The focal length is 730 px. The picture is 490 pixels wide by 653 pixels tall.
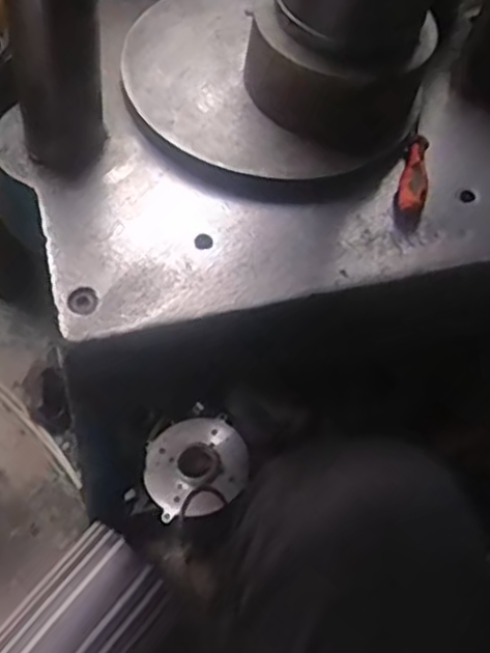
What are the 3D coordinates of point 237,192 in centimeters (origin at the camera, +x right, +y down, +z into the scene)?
(-0.6, -10.9, 57.6)

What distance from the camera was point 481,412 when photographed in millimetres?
907

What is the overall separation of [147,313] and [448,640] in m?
0.264

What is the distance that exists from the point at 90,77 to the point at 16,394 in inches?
21.62

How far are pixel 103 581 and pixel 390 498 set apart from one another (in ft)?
1.242

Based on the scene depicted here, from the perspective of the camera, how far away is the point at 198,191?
0.582 meters

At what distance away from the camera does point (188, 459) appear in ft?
2.868

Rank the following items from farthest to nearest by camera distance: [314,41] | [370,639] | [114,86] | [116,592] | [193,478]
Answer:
[193,478]
[116,592]
[114,86]
[314,41]
[370,639]

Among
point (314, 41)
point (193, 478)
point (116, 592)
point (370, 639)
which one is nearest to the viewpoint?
point (370, 639)

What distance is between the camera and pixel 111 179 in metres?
0.574

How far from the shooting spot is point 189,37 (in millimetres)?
635

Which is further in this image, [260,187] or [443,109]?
[443,109]

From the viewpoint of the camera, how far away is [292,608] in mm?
463

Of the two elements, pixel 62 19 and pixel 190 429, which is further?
pixel 190 429

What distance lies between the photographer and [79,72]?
0.506m

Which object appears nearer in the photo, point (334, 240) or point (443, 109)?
point (334, 240)

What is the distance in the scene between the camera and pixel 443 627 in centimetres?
45.6

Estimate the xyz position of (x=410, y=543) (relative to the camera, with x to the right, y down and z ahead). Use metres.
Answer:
(0.095, 0.123, 0.459)

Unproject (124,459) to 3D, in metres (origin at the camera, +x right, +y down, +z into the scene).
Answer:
(-0.142, 0.150, 0.873)

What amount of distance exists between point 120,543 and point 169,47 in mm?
482

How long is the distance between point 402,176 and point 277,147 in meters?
0.106

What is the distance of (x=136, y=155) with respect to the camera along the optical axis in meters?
0.586

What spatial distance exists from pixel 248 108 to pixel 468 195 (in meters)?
0.198
